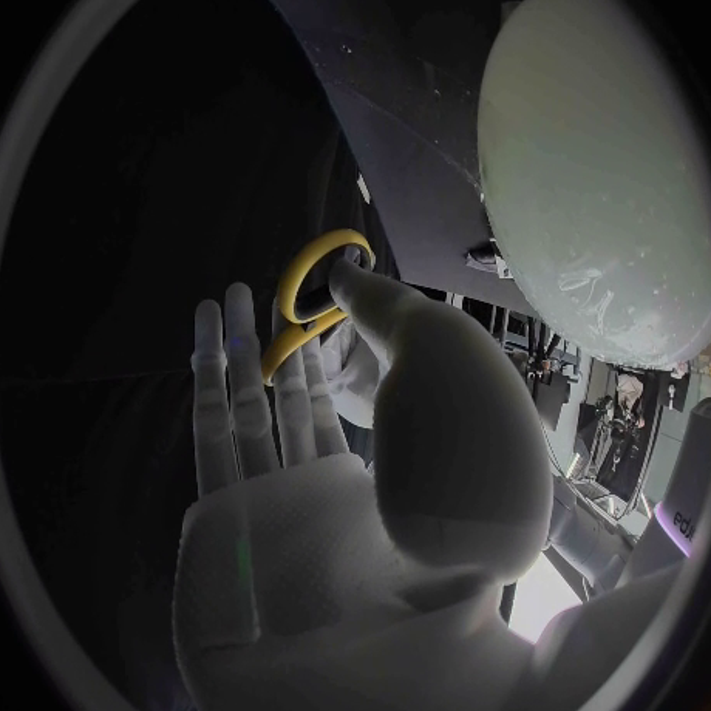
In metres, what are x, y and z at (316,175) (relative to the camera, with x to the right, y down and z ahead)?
(-0.126, -0.465, 0.568)

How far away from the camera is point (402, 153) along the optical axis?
0.637 ft

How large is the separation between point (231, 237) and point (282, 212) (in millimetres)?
175

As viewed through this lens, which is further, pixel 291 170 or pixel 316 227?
pixel 316 227

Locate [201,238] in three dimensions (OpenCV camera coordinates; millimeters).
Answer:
(-291, -178, 306)

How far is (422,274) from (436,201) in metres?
0.27

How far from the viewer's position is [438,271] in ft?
1.61

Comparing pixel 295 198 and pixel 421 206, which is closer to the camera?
pixel 421 206

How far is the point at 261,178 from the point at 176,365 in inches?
14.95

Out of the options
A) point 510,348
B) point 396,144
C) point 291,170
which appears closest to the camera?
point 396,144

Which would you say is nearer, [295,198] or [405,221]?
[405,221]

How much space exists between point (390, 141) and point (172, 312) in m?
0.41

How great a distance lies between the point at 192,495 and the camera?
0.39 m

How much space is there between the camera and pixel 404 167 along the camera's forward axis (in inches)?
8.49

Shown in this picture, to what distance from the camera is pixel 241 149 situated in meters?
0.32

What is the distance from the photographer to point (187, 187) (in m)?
0.25

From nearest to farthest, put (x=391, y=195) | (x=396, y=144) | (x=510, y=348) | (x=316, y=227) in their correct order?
(x=396, y=144), (x=391, y=195), (x=316, y=227), (x=510, y=348)

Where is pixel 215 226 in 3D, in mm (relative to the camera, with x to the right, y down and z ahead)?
(-277, -206, 327)

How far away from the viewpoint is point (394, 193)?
269 millimetres

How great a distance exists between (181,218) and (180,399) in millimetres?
285

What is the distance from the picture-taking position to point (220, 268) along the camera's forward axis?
0.37 meters

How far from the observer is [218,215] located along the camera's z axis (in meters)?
0.33

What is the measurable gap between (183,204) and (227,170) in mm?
114
